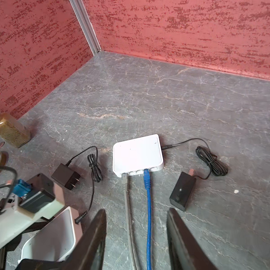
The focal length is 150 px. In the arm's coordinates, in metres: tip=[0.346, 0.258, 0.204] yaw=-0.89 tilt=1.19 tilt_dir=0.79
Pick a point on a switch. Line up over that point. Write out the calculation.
Switch: pixel (137, 153)
Going straight down, the gripper lands at: (166, 248)
Error right in the image ≈ -0.034 m
Error up in the image ≈ 0.149 m
Image right, in the arm's axes = (cos(yaw), sin(yaw)) = (cos(-0.89), sin(-0.89)) = (0.629, -0.777)
Image up, in the arm's axes = (-sin(yaw), cos(yaw)) = (0.777, 0.629)
Move = error right × image right + error up × image up = -0.034 × (0.629, -0.777) + 0.149 × (0.777, 0.629) = (0.094, 0.120) m
Target = tip + move = (0.346, 0.258) + (0.094, 0.120) = (0.440, 0.378) m
Distance to move = √(0.094² + 0.120²) = 0.152 m
Lined up to begin with (within 0.02 m)? 0.152 ≥ 0.02, so no
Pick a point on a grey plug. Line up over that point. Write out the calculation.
Grey plug: pixel (124, 179)
Going straight down, the gripper lands at: (166, 248)
Error right in the image ≈ -0.063 m
Error up in the image ≈ 0.104 m
Image right, in the arm's axes = (cos(yaw), sin(yaw)) = (cos(-0.89), sin(-0.89)) = (0.629, -0.777)
Image up, in the arm's axes = (-sin(yaw), cos(yaw)) = (0.777, 0.629)
Move = error right × image right + error up × image up = -0.063 × (0.629, -0.777) + 0.104 × (0.777, 0.629) = (0.041, 0.114) m
Target = tip + move = (0.346, 0.258) + (0.041, 0.114) = (0.387, 0.372) m
Distance to move = √(0.041² + 0.114²) = 0.121 m
Lined up to begin with (within 0.02 m)? 0.121 ≥ 0.02, so no
